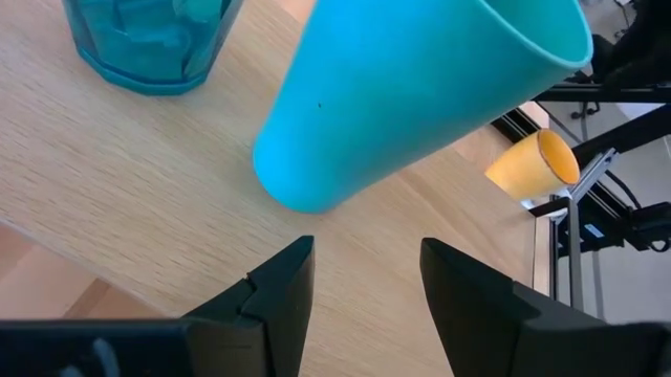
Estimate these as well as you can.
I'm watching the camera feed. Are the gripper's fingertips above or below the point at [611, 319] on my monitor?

Above.

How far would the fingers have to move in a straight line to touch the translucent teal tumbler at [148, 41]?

12.3 cm.

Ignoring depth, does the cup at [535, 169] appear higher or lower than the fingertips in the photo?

Higher.

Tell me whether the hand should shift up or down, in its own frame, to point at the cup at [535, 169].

Down.

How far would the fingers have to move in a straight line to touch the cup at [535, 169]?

42.4 cm.

